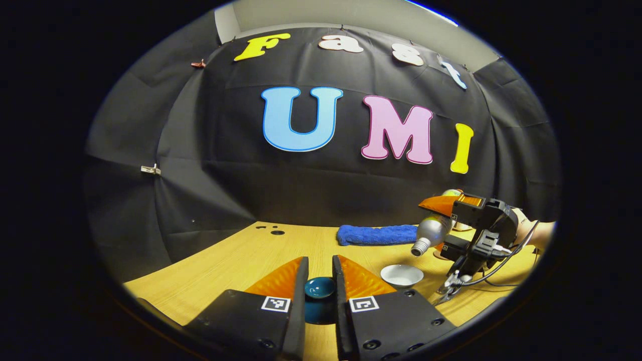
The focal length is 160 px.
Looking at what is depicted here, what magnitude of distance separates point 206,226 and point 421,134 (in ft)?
3.522

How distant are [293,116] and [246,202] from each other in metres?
0.450

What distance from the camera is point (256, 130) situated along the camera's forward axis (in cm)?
56.2

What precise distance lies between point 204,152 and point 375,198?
2.518ft

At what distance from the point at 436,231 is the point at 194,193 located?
2.556ft

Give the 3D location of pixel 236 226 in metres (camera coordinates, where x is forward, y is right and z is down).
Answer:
(0.627, -0.384, 0.232)

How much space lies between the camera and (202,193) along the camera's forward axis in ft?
1.783

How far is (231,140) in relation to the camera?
1.835ft

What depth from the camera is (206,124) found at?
1.720ft

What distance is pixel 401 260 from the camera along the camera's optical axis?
0.325 m

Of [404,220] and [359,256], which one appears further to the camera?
[404,220]

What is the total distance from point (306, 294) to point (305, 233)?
509 millimetres

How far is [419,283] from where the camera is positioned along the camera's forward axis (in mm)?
204

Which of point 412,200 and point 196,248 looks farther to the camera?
point 412,200

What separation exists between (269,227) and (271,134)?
0.422 m

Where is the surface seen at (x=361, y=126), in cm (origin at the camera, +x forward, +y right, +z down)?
(58.7, 16.3, -25.5)

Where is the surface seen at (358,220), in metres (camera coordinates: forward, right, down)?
(0.650, 0.161, 0.186)

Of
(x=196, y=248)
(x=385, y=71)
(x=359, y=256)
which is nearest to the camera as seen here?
(x=359, y=256)

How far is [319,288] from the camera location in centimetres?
8.8

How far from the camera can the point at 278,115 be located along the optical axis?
1.818ft

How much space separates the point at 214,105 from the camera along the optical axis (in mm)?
518

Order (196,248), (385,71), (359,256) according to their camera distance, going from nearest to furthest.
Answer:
(359,256) → (196,248) → (385,71)

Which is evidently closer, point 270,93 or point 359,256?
point 359,256
